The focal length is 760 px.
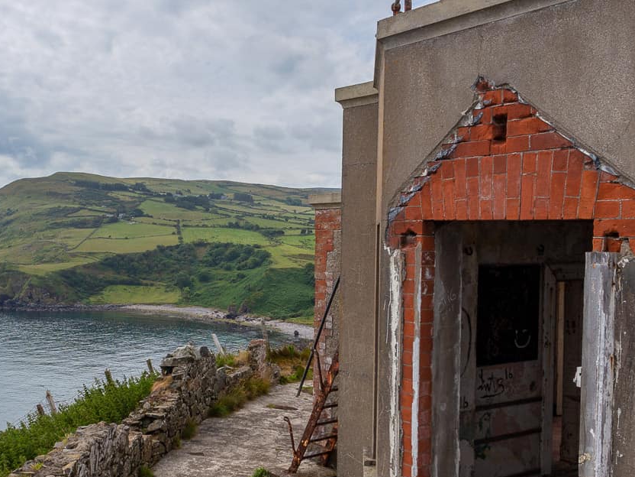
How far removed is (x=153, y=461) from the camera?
9799 millimetres

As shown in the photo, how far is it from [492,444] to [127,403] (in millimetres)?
5642

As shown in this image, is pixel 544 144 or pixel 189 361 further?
pixel 189 361

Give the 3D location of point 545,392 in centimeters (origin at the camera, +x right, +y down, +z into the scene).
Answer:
(222, 156, 806)

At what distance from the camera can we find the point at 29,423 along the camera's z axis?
1108cm

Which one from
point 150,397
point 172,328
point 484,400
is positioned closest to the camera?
point 484,400

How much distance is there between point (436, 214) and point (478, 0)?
1309mm

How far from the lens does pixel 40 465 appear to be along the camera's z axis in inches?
290

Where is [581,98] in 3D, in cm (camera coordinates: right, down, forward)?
(134, -71, 426)

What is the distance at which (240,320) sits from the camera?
254ft

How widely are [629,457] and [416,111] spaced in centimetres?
244

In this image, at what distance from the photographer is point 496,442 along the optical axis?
7655 millimetres

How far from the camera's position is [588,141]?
4.23m

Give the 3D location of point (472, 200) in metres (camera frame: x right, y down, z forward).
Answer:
(0.91, -0.22, 4.86)

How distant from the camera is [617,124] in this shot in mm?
4106

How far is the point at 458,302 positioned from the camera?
5.55m

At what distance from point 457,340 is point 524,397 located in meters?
2.74

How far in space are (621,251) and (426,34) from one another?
6.44 ft

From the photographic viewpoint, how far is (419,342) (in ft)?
17.3

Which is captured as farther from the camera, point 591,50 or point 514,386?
point 514,386

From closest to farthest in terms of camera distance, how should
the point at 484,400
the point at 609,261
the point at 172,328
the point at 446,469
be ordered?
the point at 609,261
the point at 446,469
the point at 484,400
the point at 172,328

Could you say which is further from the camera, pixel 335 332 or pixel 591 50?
pixel 335 332

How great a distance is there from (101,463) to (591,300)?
18.4 ft
